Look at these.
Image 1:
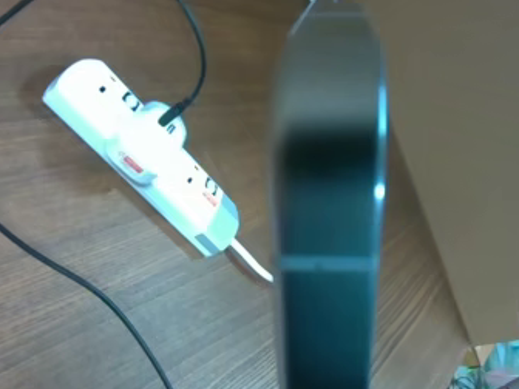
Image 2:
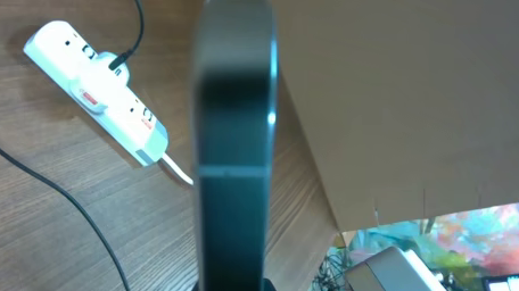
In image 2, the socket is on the left.
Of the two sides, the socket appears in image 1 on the left.
